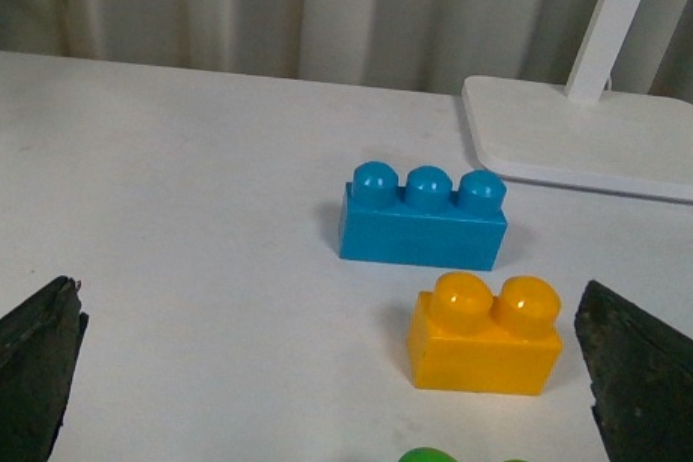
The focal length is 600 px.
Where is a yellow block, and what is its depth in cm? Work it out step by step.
Position in the image: (486, 340)
Opposite edges: (410, 328), (560, 337)
Size in the image = √((560 - 410)² + (337 - 328)²) = 150 px
Physical size ≈ 7.1 cm
Distance = focal length × physical size / size in the image = 600 × 7.1 / 150 = 28.4 cm
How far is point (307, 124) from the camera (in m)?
0.546
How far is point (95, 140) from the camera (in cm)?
50.2
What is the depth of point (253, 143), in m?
0.511
